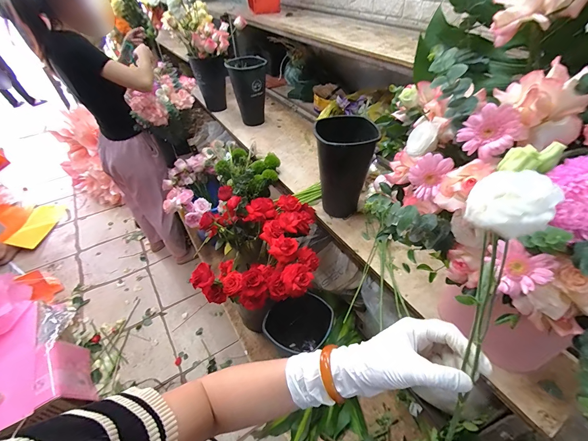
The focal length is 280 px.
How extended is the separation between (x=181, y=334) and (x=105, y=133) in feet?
3.81

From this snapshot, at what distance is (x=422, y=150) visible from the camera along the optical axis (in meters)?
0.43

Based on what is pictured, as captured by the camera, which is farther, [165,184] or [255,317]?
[165,184]

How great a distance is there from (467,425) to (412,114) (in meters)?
0.80

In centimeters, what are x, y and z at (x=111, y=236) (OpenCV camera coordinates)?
(-157.2, 13.4, 245.1)

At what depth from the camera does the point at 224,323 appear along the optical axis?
1.57 m

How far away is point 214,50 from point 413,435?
1.79 m

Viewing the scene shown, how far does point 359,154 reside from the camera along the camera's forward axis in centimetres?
83.4

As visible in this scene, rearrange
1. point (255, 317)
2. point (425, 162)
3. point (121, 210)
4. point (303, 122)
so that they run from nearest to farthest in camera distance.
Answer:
point (425, 162) → point (255, 317) → point (303, 122) → point (121, 210)

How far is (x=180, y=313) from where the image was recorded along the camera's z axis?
1.67 meters

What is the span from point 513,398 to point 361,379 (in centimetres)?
49.2

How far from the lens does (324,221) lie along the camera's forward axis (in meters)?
0.98

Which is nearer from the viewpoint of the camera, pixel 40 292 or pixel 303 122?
pixel 303 122

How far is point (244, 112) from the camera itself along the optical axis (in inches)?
57.37

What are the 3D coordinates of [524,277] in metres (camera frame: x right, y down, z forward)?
(0.269, 0.067, 0.332)

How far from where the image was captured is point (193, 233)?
5.256ft

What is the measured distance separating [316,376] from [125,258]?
219.0cm

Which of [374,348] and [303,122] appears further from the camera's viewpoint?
[303,122]

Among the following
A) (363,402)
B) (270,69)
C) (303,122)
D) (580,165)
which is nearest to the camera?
(580,165)

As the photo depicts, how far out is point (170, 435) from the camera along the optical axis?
280mm

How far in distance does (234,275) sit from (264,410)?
0.50m

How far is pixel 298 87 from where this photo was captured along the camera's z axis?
1702mm

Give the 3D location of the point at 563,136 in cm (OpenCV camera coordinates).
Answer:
(31.3, -9.7, 33.0)
